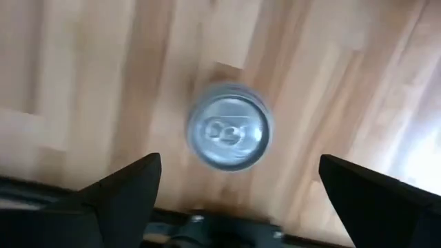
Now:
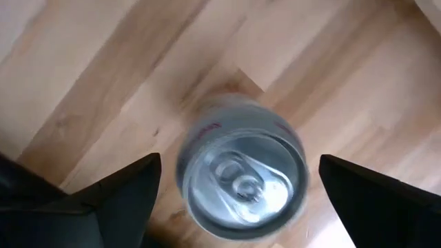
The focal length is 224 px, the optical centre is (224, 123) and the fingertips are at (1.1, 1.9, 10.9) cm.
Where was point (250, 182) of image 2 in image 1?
[231, 129]
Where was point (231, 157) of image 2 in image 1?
[211, 120]
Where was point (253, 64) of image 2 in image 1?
[225, 53]
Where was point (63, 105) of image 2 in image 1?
[114, 144]
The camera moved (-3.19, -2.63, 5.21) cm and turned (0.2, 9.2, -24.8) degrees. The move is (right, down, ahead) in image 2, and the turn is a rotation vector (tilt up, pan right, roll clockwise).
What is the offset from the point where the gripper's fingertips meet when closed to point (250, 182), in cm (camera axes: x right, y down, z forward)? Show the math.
In image 1: (231, 129)
Lens distortion: small
With the camera's turn undone = (231, 129) rotated by (-0.2, -9.2, 24.8) degrees = (193, 124)
Shift in y = 124 − 182 = -58 px
Pixels from centre = 124 − 123 = 1 px
Depth = (focal length × move down − pixels from centre × move ahead) ÷ shift = (224 × (-2.63) − 1 × 5.21) ÷ (-58) = (-589.12 − 5.21) ÷ (-58) = -594.33 ÷ (-58) = 10.2 cm
Right of the camera = (x − centre x) × depth ÷ focal length = (250 − 224) × 10.2 ÷ 224 = 1.2 cm
Down from the camera = (y − centre y) × depth ÷ focal length = (182 − 123) × 10.2 ÷ 224 = 2.7 cm
Offset = (right, down, depth) − fingertips = (1.2, 2.7, 10.2) − (1.1, 1.9, 10.9) = (0.1, 0.8, -0.7) cm
Would closing now pinch that exact spot? yes
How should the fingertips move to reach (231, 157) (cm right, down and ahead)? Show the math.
In image 1: (211, 120)
Lens distortion: small
With the camera's turn undone = (211, 120) rotated by (-0.2, -9.2, 24.8) degrees = (178, 108)
Shift in x = 178 − 231 = -53 px
Pixels from centre = 178 − 224 = -46 px
Depth = (focal length × move right − pixels from centre × move ahead) ÷ shift = (224 × (-3.19) − (-46) × 5.21) ÷ (-53) = (-714.56 − (-239.66)) ÷ (-53) = -474.9 ÷ (-53) = 9.0 cm
Right of the camera = (x − centre x) × depth ÷ focal length = (231 − 224) × 9.0 ÷ 224 = 0.3 cm
Down from the camera = (y − centre y) × depth ÷ focal length = (157 − 123) × 9.0 ÷ 224 = 1.4 cm
Offset = (right, down, depth) − fingertips = (0.3, 1.4, 9.0) − (1.1, 1.9, 10.9) = (-0.8, -0.5, -1.9) cm
Would closing now pinch that exact spot? maybe
